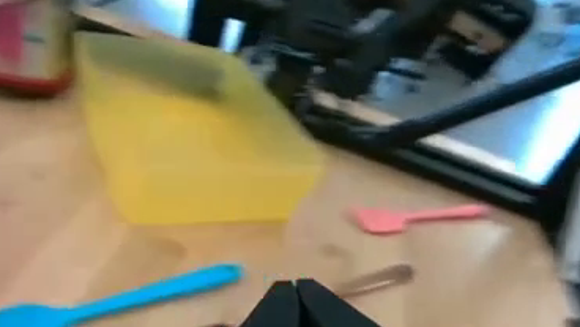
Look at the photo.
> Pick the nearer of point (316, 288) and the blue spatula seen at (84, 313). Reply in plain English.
Point (316, 288) is in front.
